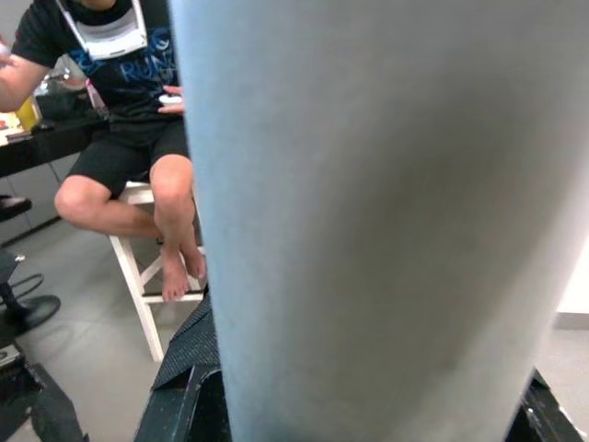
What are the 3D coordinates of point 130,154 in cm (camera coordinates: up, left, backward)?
(17.9, 47.1, -105.8)

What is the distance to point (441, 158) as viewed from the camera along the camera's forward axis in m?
0.04

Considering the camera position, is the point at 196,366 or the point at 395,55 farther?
the point at 196,366

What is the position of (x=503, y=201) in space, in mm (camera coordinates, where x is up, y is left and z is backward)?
(2, -24, -42)

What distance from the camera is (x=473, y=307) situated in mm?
47

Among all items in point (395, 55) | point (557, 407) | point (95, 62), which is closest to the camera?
point (395, 55)

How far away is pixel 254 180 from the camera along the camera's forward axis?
0.05 meters

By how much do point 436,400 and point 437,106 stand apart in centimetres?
4.1

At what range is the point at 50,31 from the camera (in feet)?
2.98

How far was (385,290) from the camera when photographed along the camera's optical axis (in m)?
0.05

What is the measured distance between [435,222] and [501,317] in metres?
0.02

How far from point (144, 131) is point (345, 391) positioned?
3.765 feet

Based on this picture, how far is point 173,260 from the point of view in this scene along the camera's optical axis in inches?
44.16

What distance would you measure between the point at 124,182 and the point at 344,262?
1.11 m

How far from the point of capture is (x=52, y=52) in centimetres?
93.3

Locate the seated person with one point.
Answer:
(120, 138)

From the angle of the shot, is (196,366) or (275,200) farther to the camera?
(196,366)

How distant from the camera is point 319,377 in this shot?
53mm
